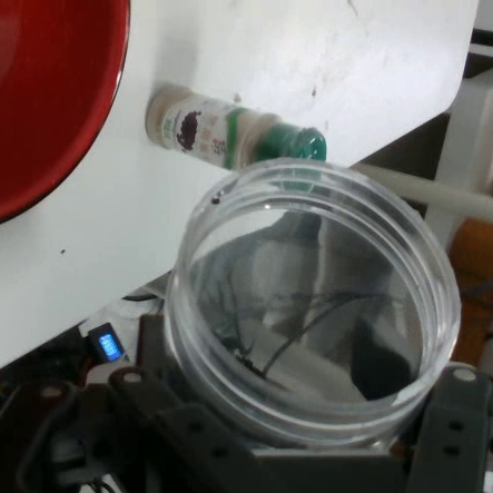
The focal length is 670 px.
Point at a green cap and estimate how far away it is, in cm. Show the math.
Position in the image: (285, 139)
Edge pixels: (260, 141), (325, 141)
Apparent size = 325 - 260 = 65 px
True size ≈ 3.3 cm
Distance from the camera = focal length × true size / apparent size = 670 × 3.3 / 65 = 34.0 cm
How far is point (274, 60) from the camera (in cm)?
46.8
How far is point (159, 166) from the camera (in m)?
0.421
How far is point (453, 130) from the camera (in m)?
1.108
